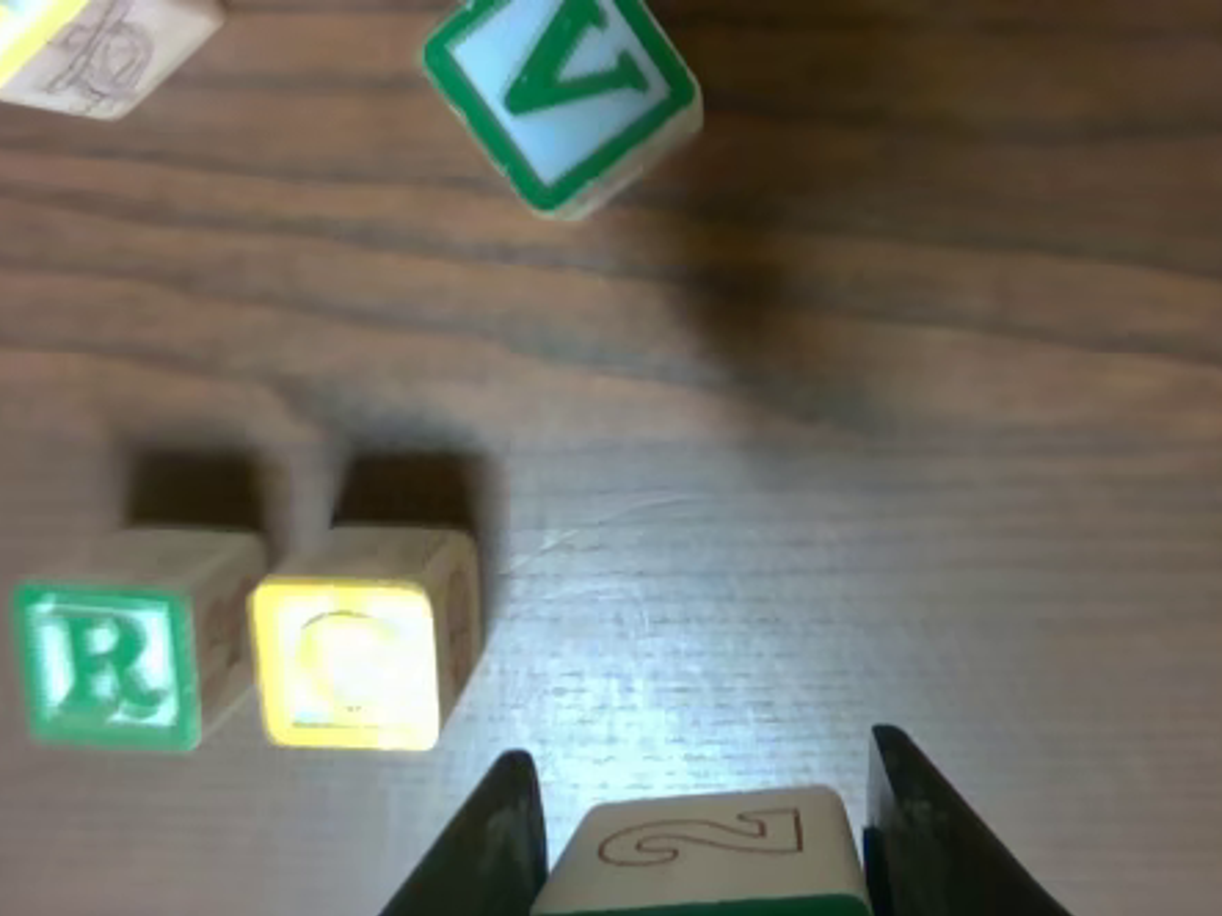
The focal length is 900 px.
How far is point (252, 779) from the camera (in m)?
0.192
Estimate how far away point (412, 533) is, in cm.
17.0
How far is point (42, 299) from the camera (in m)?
0.166
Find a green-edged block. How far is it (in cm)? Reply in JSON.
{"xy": [108, 649], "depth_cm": 15.1}
